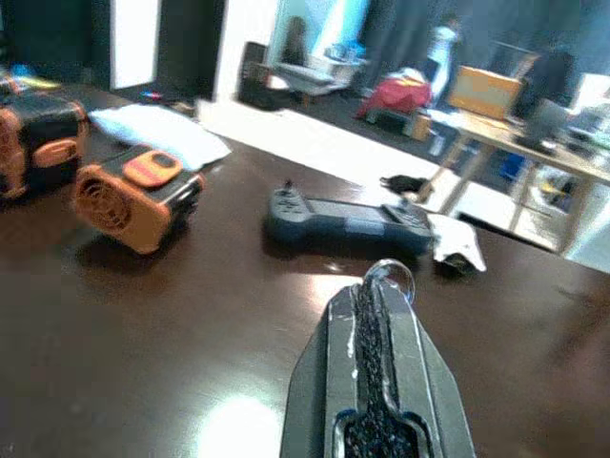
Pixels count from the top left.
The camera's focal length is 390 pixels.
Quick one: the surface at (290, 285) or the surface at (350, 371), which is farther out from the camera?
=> the surface at (290, 285)
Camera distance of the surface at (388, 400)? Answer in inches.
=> 2.7 inches
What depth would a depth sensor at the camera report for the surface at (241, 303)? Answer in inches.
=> 12.7 inches
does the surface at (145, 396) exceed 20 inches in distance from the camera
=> no
